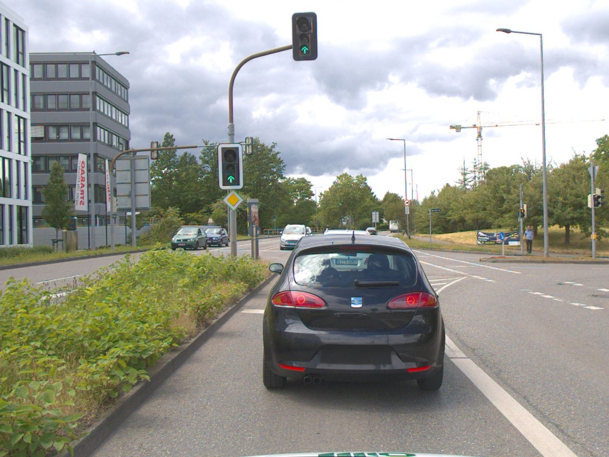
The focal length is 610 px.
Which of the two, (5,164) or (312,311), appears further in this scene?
(5,164)

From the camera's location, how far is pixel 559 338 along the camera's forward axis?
8651 millimetres

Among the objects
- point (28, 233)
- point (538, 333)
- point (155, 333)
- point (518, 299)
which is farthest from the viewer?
point (28, 233)

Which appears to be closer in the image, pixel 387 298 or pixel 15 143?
pixel 387 298

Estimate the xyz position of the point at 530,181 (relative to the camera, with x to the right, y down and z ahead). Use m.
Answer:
(17.41, -3.44, 46.49)

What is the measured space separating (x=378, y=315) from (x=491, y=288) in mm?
11516

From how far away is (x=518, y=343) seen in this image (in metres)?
8.33

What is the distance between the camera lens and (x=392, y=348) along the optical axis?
520 centimetres

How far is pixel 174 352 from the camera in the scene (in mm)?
7072

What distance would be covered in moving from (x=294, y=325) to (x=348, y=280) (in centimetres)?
85

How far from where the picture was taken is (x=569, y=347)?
26.2 ft

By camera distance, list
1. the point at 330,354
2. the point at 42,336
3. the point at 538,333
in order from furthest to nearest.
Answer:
1. the point at 538,333
2. the point at 42,336
3. the point at 330,354

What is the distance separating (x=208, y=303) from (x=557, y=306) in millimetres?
7439

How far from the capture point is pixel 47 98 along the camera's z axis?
7148 cm

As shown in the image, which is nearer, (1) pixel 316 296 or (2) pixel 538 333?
(1) pixel 316 296

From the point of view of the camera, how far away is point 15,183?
5033 centimetres

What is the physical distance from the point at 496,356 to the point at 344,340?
3122mm

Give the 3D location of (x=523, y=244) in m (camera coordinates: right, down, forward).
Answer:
(16.91, 1.17, 46.65)

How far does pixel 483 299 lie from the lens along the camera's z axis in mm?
13814

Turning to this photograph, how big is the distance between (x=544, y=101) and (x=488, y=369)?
24.8 meters

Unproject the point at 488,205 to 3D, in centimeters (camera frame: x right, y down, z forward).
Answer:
(1670, -201, 5485)

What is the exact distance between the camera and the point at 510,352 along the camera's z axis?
7.70 meters

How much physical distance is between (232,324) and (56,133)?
225 ft
